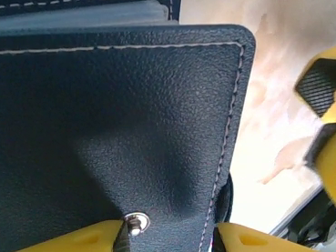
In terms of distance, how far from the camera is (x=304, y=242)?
316 mm

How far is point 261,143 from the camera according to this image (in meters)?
0.188

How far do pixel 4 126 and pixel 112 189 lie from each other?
0.096 ft

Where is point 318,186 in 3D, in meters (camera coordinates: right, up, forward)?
(0.118, -0.048, 0.284)

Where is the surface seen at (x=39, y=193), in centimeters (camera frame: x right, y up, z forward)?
(-2.9, -1.5, 8.0)

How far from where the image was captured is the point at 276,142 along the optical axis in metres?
0.198

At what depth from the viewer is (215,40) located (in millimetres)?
73

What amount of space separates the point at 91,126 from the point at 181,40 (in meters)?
0.026

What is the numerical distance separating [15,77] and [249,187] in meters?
0.164

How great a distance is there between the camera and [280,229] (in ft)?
0.917

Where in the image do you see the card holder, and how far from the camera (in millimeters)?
(55,123), 72 millimeters

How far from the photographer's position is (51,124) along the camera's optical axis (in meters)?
0.072

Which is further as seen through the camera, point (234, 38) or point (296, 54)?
point (296, 54)

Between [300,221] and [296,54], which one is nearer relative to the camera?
[296,54]

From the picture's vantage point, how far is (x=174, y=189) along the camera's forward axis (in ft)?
0.302

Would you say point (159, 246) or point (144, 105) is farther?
point (159, 246)

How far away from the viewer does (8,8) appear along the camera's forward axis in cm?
7.9

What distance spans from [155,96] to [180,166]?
22 millimetres
